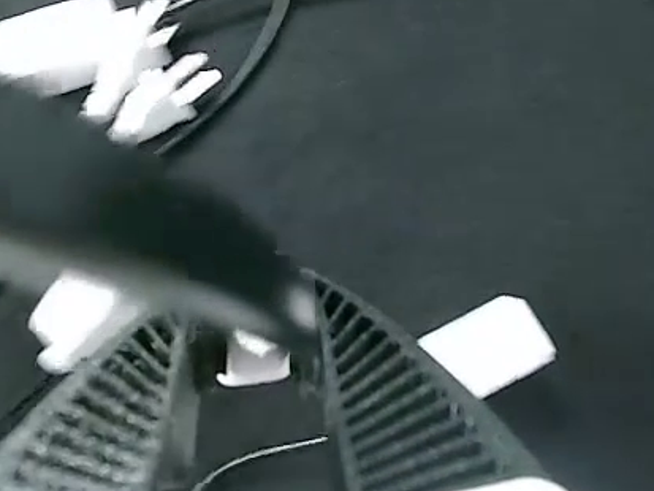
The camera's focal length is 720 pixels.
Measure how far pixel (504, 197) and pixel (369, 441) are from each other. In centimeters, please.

17.3 centimeters.

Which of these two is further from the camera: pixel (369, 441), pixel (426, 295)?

Pixel (426, 295).

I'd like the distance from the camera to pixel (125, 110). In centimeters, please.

26.2 centimeters.

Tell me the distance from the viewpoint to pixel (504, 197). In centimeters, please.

25.2 centimeters.

